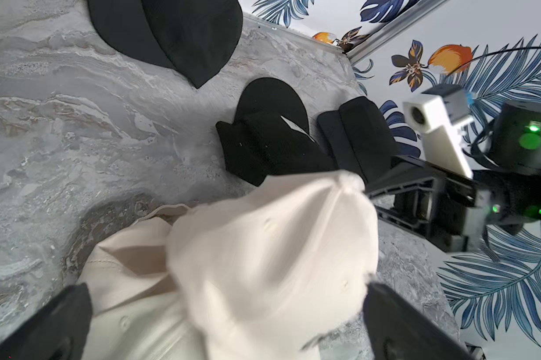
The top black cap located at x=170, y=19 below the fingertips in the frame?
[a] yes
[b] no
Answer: b
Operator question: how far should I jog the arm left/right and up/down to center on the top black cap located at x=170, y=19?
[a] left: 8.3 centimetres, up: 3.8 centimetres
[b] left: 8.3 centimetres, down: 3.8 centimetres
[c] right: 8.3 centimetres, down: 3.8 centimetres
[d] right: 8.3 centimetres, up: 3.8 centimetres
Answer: a
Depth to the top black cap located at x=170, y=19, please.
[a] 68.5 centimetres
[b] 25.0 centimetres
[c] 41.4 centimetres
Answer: c
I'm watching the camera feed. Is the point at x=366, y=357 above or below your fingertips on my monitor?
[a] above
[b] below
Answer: b
